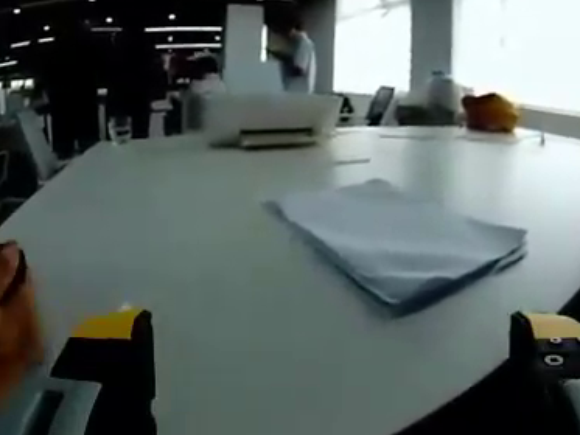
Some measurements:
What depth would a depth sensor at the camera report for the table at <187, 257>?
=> That's 0.326 metres.
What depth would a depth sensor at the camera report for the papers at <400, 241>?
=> That's 0.351 metres.
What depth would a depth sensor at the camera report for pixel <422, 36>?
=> That's 2.765 metres.
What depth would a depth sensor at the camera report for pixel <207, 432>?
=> That's 0.144 metres.
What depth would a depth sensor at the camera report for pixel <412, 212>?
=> That's 0.433 metres.
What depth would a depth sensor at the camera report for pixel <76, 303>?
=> That's 0.233 metres.
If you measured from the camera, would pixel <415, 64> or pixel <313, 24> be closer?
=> Pixel <415, 64>, by the look of it.
